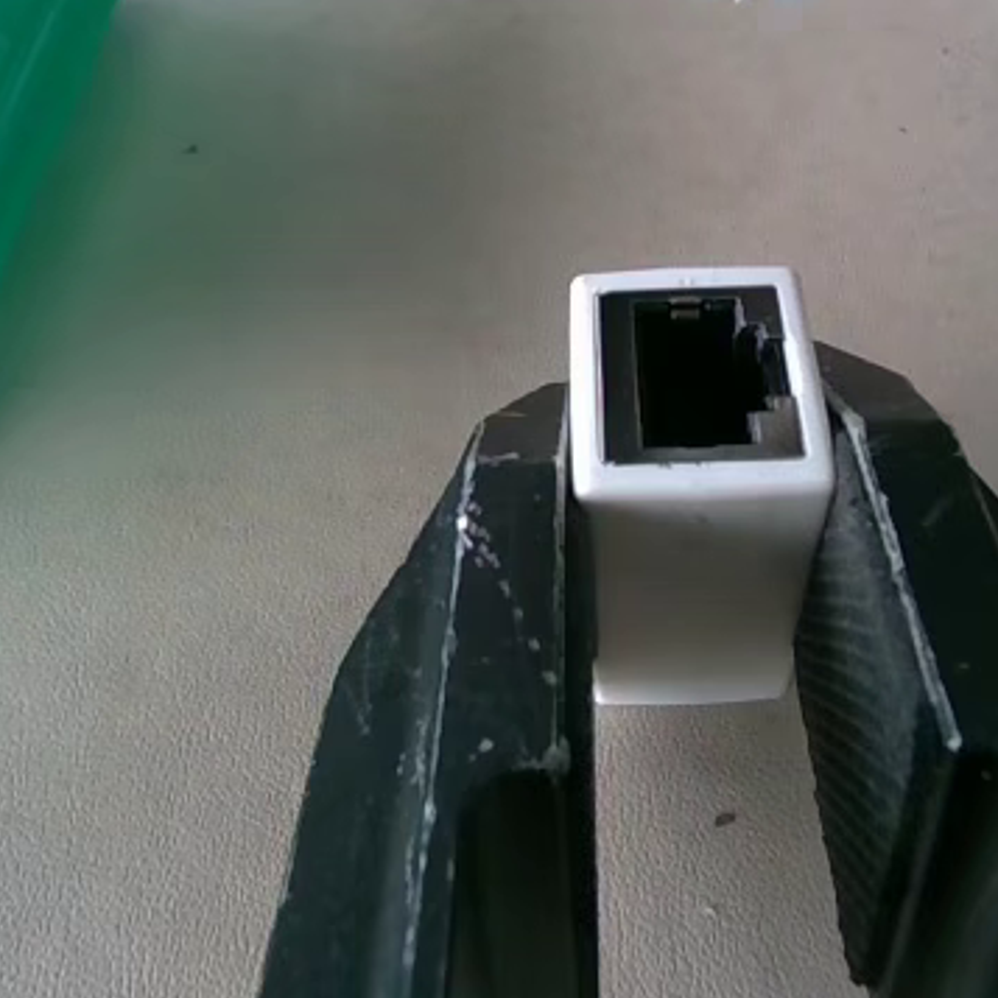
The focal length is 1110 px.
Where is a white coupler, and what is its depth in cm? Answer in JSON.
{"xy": [694, 468], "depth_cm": 7.6}
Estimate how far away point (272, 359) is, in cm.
12.6
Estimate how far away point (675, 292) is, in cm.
9.0
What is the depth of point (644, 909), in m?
0.083
